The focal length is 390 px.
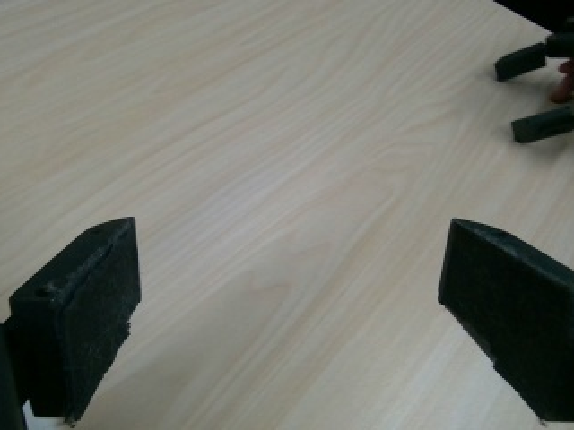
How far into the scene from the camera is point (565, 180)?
1.131 feet

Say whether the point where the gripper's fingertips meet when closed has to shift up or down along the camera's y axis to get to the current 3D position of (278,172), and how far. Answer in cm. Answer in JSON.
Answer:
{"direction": "up", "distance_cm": 3.9}

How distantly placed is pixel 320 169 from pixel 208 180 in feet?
0.28

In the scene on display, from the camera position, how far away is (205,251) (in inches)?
9.59

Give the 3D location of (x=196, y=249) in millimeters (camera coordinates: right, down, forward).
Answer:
(-58, 22, 243)

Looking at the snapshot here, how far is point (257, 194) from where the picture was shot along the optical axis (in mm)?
273

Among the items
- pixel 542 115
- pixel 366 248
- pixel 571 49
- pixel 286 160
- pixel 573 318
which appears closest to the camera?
pixel 573 318

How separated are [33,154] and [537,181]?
389mm

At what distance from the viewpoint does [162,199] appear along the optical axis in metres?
0.26

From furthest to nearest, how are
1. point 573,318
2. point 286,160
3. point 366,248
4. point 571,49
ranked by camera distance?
point 571,49, point 286,160, point 366,248, point 573,318

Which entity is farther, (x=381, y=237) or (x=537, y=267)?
(x=381, y=237)

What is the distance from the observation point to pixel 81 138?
10.58 inches

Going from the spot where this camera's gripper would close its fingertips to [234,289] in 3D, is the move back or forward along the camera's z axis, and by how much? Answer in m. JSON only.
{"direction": "forward", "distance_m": 0.121}

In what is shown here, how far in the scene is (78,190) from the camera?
0.811 ft

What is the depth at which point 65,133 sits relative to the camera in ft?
0.88

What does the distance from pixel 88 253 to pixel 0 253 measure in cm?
19.3

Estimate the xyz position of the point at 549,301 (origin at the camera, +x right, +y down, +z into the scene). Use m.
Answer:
(0.046, 0.015, 0.072)

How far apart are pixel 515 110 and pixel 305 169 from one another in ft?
0.75

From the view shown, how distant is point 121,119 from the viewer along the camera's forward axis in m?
0.28

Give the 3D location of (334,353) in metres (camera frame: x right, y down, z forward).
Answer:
(0.027, 0.081, 0.228)

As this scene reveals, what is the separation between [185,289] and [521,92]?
0.37 m

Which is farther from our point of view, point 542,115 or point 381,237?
point 542,115

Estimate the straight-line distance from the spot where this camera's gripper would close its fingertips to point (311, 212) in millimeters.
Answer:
162

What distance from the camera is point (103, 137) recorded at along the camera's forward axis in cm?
27.3

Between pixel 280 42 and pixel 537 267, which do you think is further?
pixel 280 42

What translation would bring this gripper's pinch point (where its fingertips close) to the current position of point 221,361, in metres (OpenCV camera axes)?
(-0.037, 0.073, 0.099)

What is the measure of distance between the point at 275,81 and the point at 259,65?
0.02m
